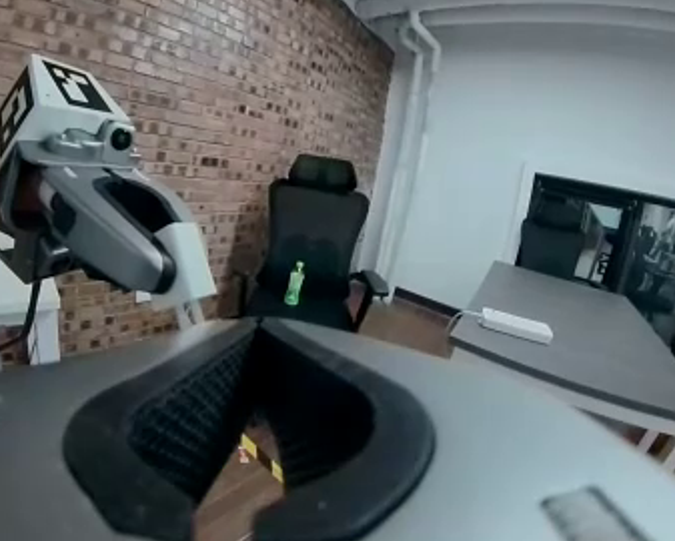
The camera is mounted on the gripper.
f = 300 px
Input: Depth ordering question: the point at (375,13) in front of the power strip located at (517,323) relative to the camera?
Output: no
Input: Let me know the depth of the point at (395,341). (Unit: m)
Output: about 2.229 m
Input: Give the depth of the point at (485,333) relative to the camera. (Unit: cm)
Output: about 90.0 cm
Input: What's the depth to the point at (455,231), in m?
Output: about 2.533 m
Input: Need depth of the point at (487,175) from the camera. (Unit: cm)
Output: about 231.8 cm
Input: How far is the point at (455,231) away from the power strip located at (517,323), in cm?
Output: about 173.3 cm
